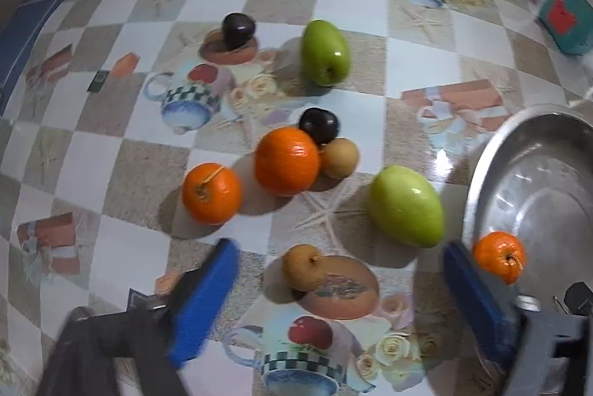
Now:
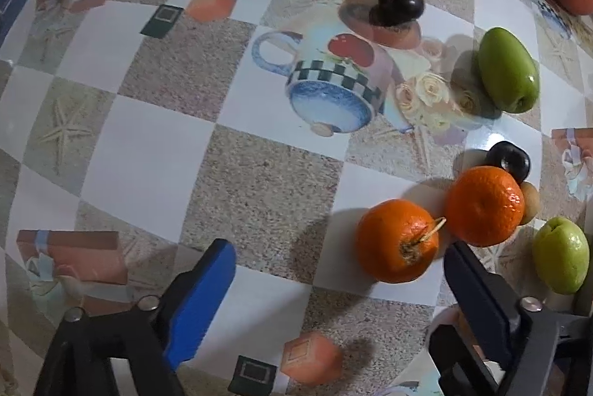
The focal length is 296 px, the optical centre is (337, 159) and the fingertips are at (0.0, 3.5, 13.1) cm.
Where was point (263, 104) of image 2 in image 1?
[148, 121]
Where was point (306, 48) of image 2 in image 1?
[174, 81]
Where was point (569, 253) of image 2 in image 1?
[390, 197]
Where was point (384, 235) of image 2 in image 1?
[188, 183]
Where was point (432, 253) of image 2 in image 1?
[225, 196]
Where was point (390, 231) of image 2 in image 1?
[191, 180]
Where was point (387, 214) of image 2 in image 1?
[193, 170]
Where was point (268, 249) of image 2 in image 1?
[146, 211]
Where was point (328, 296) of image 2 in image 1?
[182, 243]
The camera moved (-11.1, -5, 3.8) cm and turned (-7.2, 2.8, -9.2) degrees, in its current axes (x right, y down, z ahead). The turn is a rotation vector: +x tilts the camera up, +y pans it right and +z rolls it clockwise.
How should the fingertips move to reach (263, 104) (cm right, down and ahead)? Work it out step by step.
Same point in image 1: (148, 121)
Lens distortion: too large to triangulate
Estimated depth ≈ 14.3 cm
Right of the camera ≈ -3.7 cm
Down from the camera ≈ -2.8 cm
Offset = (right, down, depth) − fingertips = (-3.7, -2.8, 14.3) − (0.0, 3.5, 13.1) = (-3.7, -6.3, 1.2) cm
Would the fingertips close on that exact spot? no
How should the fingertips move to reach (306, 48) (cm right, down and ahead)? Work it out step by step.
Same point in image 1: (174, 81)
Lens distortion: too large to triangulate
Estimated depth ≈ 15.3 cm
Right of the camera ≈ -1.7 cm
Down from the camera ≈ -6.0 cm
Offset = (right, down, depth) − fingertips = (-1.7, -6.0, 15.3) − (0.0, 3.5, 13.1) = (-1.7, -9.5, 2.2) cm
Would the fingertips close on that exact spot? no
